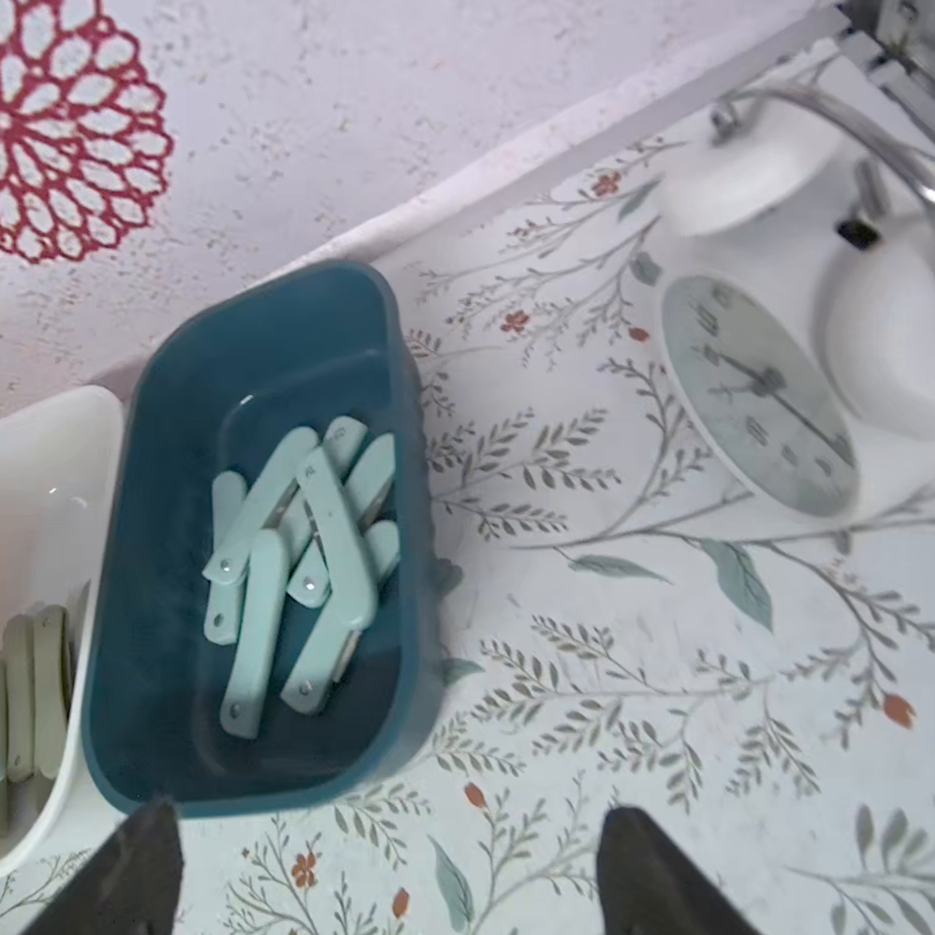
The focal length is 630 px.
Input: By how much, and which way, is the white alarm clock off to the side of the gripper (centimetres)? Roughly is fine.
Output: 11 to the right
Input: Give the depth of the white alarm clock relative to the camera. [centimetres] Roughly is fine. Digits only.
Output: 15
